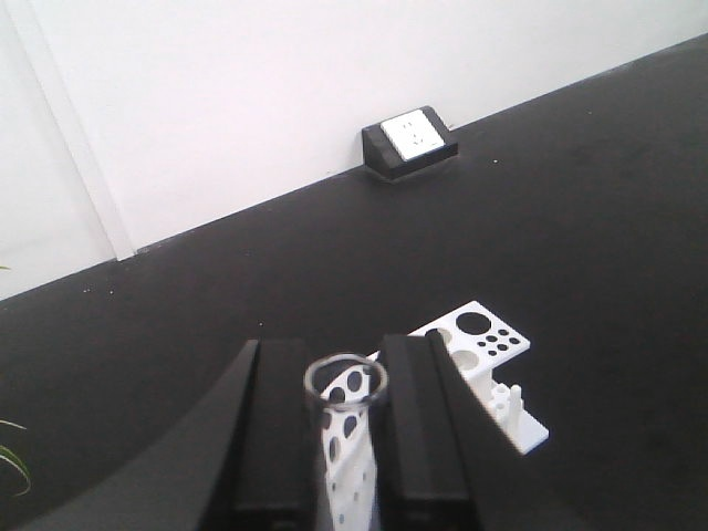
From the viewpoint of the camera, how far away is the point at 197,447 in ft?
0.264

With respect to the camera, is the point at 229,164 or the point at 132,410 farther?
the point at 229,164

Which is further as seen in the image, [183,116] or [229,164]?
[229,164]

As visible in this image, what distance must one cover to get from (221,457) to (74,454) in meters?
0.555

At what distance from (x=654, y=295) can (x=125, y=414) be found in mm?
596

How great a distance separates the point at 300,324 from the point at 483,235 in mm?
293

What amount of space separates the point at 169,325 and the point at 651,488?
0.532m

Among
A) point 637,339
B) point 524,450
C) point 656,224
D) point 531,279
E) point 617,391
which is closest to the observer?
point 524,450

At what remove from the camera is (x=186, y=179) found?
0.825 meters

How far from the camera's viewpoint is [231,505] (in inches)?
2.97

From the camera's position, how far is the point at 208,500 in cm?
6.7

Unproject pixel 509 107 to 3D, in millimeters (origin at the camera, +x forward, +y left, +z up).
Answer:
(1116, -341, 275)

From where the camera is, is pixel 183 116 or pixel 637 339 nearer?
pixel 637 339

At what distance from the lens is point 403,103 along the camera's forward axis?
0.976 m

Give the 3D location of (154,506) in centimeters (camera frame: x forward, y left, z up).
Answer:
(6.6, 2.3, -3.2)

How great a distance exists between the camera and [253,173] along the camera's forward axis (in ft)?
2.893

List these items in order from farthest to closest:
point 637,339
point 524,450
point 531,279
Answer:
point 531,279 > point 637,339 > point 524,450

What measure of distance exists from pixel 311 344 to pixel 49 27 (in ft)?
1.595

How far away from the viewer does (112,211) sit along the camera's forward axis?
782mm

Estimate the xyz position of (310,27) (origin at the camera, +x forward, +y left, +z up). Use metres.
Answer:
(0.821, 0.048, 0.324)

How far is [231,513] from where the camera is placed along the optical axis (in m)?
0.075

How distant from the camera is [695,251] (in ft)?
2.224
